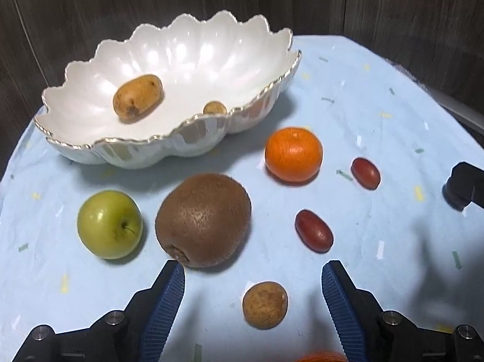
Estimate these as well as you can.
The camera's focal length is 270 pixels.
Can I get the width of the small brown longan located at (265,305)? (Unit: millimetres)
26 millimetres
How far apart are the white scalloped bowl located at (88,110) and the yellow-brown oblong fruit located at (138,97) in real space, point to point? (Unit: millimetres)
80 millimetres
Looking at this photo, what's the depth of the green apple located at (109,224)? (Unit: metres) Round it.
0.16 metres
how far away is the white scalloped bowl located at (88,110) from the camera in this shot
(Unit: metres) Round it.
0.27 metres
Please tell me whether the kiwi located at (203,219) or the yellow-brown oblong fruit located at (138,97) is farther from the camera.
the yellow-brown oblong fruit
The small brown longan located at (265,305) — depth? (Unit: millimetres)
136 millimetres
